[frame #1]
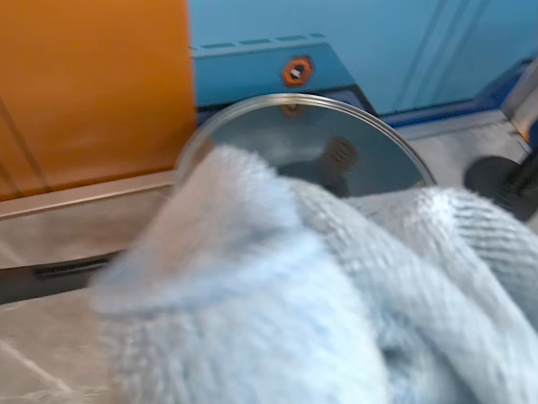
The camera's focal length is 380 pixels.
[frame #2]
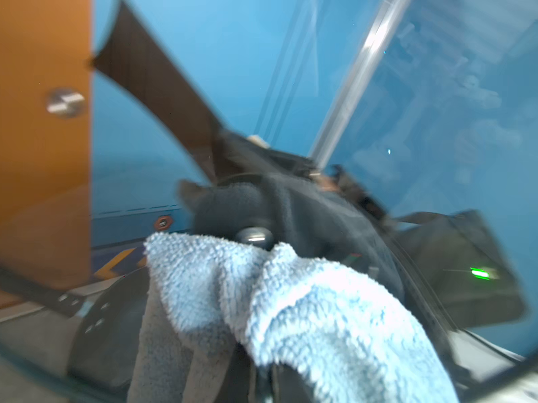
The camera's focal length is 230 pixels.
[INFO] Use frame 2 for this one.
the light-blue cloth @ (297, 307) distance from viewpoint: 0.07 metres
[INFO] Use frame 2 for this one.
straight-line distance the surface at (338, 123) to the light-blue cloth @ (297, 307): 0.69 metres
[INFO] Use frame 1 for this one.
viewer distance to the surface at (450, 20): 0.54 metres
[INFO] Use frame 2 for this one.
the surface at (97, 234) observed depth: 0.43 metres
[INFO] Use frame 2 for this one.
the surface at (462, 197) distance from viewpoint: 0.51 metres
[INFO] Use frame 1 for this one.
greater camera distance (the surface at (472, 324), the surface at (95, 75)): the surface at (95, 75)
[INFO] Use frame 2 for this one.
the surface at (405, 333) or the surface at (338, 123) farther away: the surface at (338, 123)
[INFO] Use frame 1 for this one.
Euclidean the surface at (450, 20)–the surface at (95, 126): 0.48 metres
